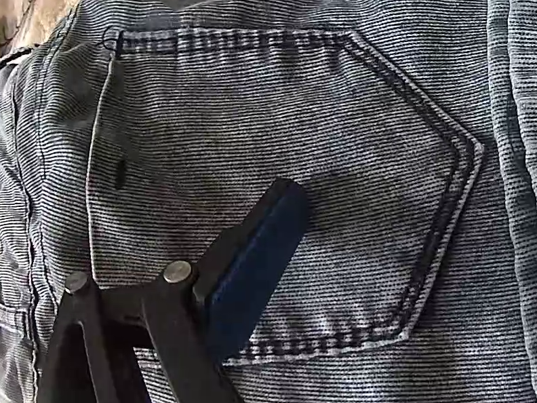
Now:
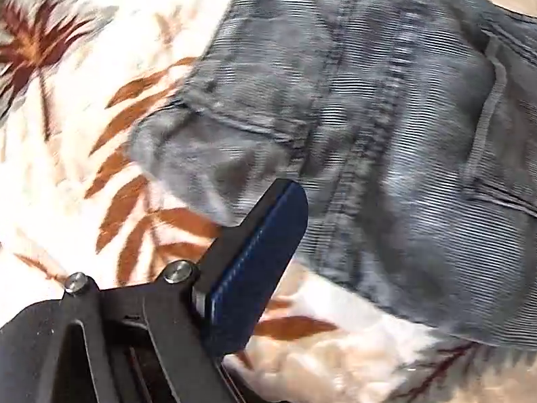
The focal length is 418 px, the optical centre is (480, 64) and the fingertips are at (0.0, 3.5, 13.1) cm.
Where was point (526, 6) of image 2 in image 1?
out of view
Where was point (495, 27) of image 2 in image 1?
[116, 42]
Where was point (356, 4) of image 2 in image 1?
[17, 131]
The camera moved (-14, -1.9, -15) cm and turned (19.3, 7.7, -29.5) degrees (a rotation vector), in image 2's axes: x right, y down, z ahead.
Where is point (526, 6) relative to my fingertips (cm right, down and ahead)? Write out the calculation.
Same point in image 1: out of view, so can't triangulate
Estimated depth ≈ 34.2 cm
Right of the camera = (x − centre x) × depth / focal length = (526 − 480) × 34.2 / 418 = 3.8 cm
Down from the camera = (y − centre y) × depth / focal length = (6 − 64) × 34.2 / 418 = -4.7 cm
Offset = (right, down, depth) − fingertips = (3.8, -4.7, 34.2) − (0.0, 3.5, 13.1) = (3.8, -8.2, 21.1) cm
Between the fingers? no
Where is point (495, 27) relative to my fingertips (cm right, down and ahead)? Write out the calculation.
Same point in image 1: (116, 42)
Lens distortion: too large to triangulate
Estimated depth ≈ 25.3 cm
Right of the camera = (x − centre x) × depth / focal length = (495 − 480) × 25.3 / 418 = 0.9 cm
Down from the camera = (y − centre y) × depth / focal length = (27 − 64) × 25.3 / 418 = -2.2 cm
Offset = (right, down, depth) − fingertips = (0.9, -2.2, 25.3) − (0.0, 3.5, 13.1) = (0.9, -5.7, 12.2) cm
Between the fingers? no
